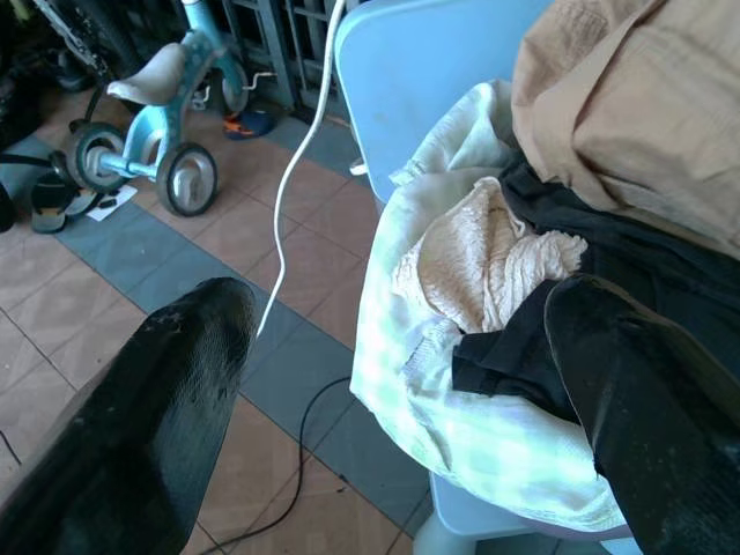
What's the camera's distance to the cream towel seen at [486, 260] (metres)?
0.240 metres
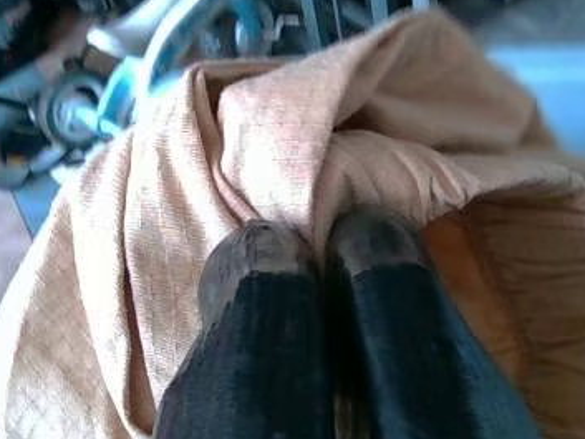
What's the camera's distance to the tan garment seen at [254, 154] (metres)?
0.104 metres
